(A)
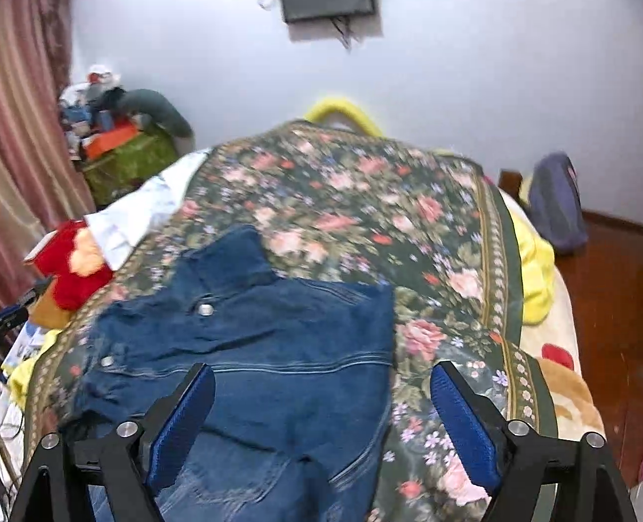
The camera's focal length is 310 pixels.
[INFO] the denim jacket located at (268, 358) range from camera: 33.5 cm
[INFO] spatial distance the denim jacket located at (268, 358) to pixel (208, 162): 64.0 cm
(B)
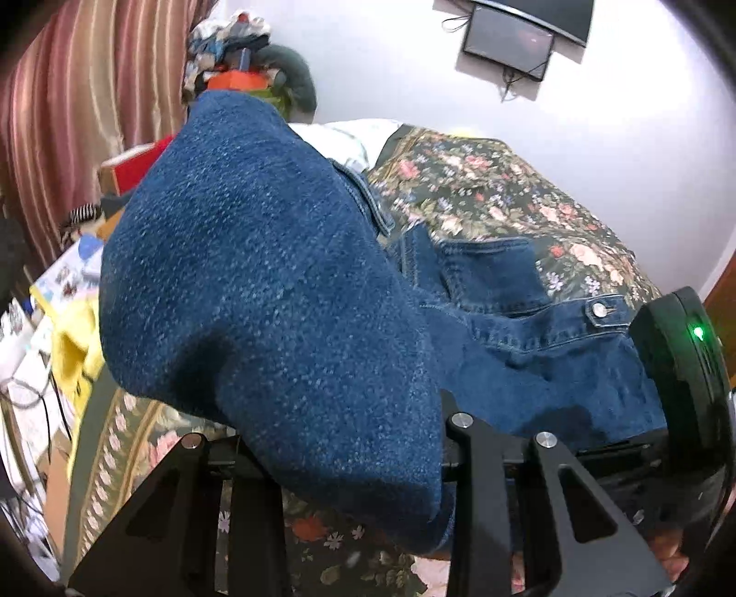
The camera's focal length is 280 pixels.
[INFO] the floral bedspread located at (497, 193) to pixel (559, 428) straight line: 48.9 cm
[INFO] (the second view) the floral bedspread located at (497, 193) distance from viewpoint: 51.9 cm
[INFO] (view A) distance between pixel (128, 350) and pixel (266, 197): 41.5 cm
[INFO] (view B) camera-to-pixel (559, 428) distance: 16.7 cm
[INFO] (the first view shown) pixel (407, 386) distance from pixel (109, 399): 39.3 cm
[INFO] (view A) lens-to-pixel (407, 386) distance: 28.6 cm
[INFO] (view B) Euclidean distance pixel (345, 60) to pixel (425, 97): 47.8 cm
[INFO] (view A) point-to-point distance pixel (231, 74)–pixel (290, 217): 122.9 cm
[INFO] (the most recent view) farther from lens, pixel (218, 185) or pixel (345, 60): pixel (345, 60)
